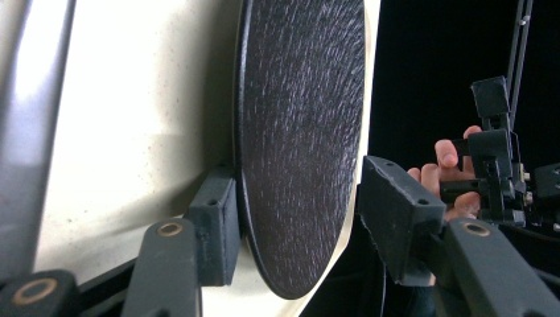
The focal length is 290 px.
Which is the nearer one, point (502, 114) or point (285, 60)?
point (285, 60)

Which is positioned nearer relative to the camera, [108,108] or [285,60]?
[108,108]

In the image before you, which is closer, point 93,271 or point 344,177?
point 93,271

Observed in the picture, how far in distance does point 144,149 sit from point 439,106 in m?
1.036

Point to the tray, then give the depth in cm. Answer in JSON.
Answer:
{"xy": [131, 132], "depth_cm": 8.0}

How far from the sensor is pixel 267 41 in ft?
0.334

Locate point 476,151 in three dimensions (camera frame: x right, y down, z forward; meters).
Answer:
(0.147, -0.006, 0.213)

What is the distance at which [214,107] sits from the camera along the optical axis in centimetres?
11.2

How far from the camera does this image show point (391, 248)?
7.9cm

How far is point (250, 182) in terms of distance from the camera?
0.314 feet

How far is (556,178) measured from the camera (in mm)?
260

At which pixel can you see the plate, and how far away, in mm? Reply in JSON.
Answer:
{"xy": [300, 132], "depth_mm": 170}

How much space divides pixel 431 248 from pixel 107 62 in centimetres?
9.2

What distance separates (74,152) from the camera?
0.067 meters

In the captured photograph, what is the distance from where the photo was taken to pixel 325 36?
0.181 metres

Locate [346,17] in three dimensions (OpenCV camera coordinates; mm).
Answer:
(47, -100, 203)

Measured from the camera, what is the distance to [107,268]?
0.229ft

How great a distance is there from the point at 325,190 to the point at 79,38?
0.178m

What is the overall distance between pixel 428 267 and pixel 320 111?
140 millimetres
